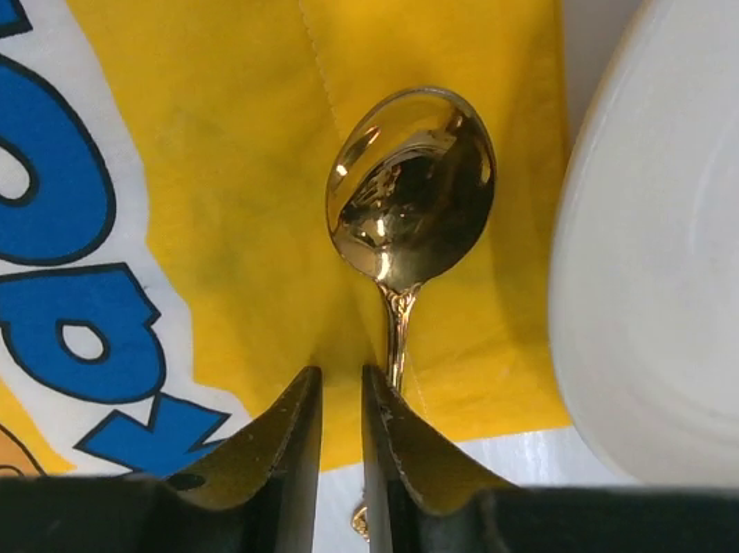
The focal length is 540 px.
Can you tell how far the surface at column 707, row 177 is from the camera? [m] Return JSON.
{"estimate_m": 0.120}

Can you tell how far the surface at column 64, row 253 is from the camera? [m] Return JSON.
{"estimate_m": 0.124}

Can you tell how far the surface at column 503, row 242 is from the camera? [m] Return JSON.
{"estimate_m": 0.125}

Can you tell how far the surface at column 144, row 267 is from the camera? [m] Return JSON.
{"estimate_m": 0.126}

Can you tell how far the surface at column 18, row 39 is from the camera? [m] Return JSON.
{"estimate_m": 0.100}

